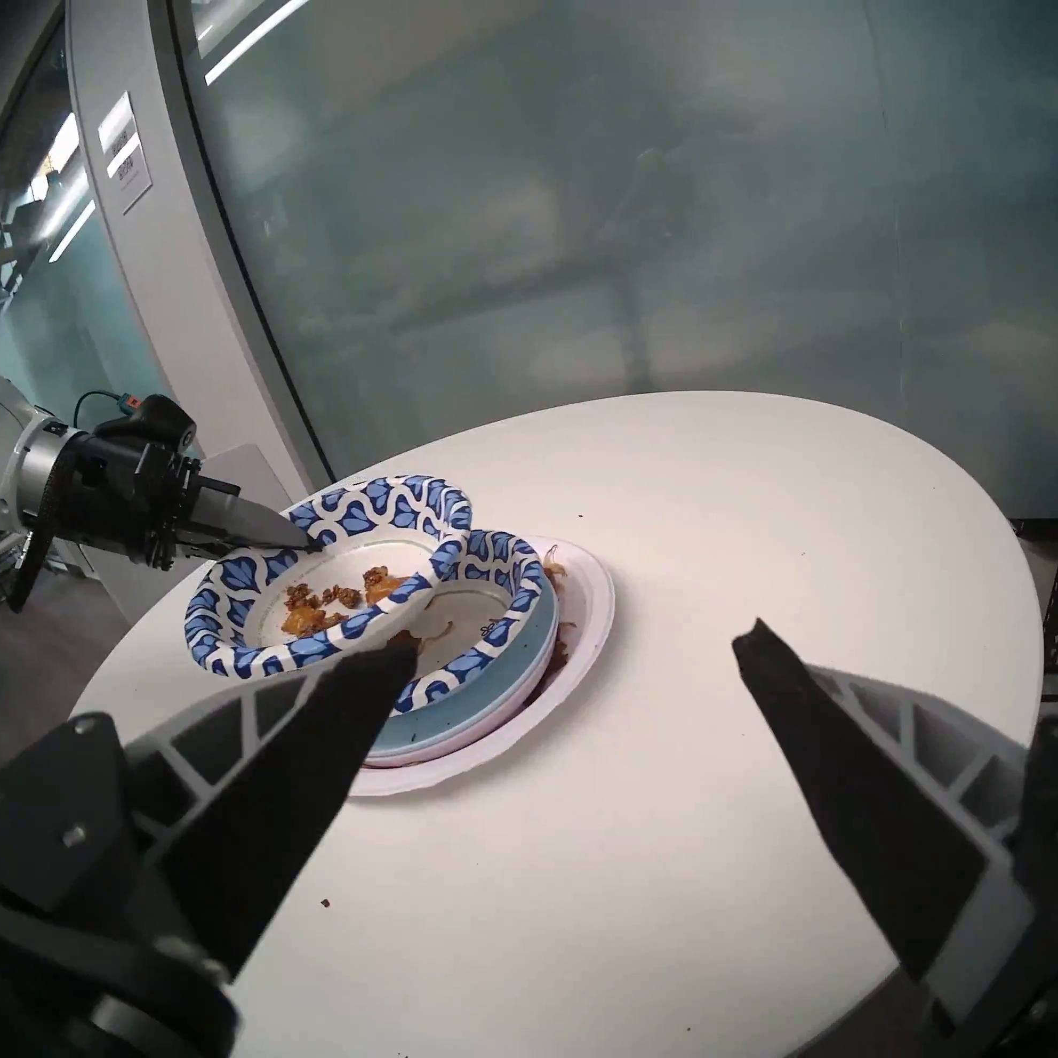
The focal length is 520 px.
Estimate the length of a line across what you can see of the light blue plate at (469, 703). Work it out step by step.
True size ≈ 12.0 cm
Edges: (401, 750), (557, 609)
Apparent size = sqrt((557 - 401)^2 + (750 - 609)^2) = 210 px
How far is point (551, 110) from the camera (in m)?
0.757
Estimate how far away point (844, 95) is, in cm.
59.1
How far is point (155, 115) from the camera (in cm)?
95.8
